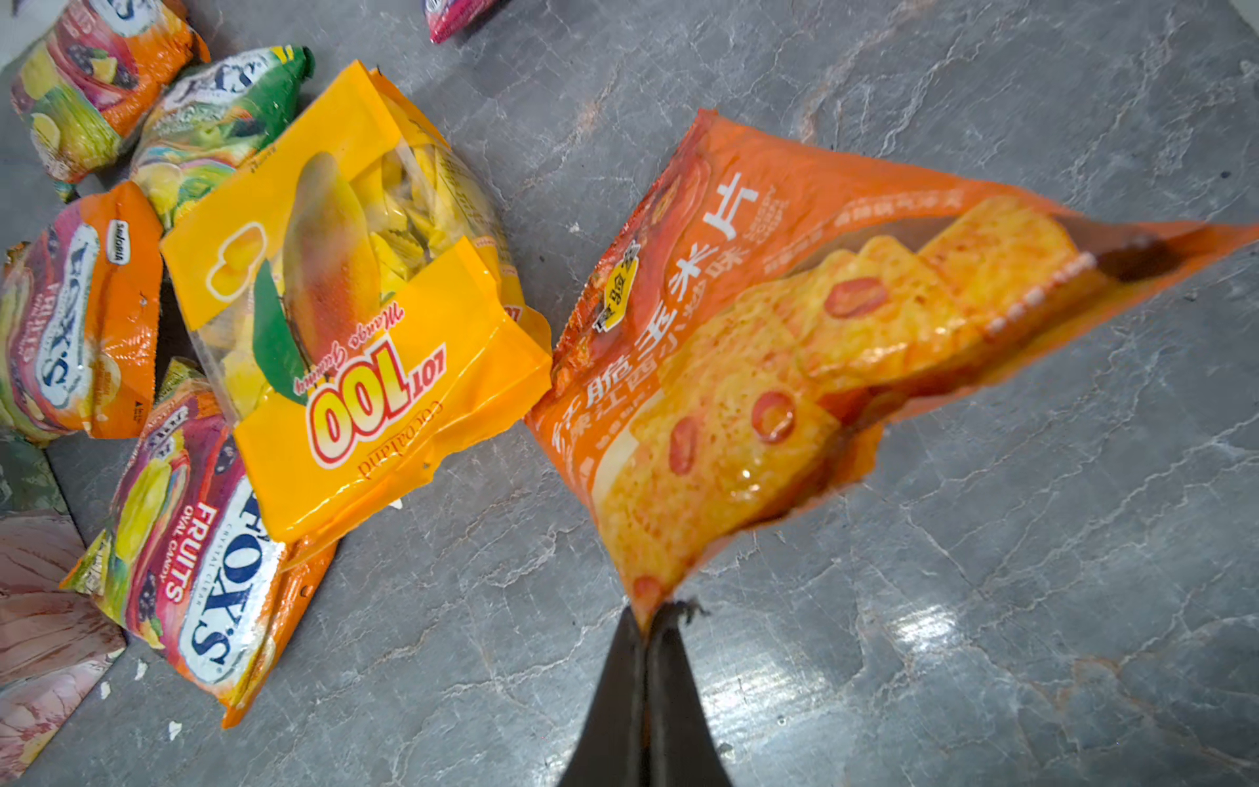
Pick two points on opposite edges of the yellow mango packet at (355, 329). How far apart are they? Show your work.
Actual size: about 15.4 cm
Endpoints: (250, 162), (439, 462)
Size in the image = sqrt((439 - 250)^2 + (462 - 162)^2) = 355 px
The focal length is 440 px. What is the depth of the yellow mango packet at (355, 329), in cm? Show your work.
Distance = focal length * actual size / size in the image = 440 * 15.4 / 355 = 19.1 cm
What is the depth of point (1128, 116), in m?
0.180
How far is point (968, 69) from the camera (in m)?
0.198
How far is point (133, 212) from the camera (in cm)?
25.4
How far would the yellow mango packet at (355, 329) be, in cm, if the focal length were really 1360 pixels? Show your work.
Distance = focal length * actual size / size in the image = 1360 * 15.4 / 355 = 59.0 cm
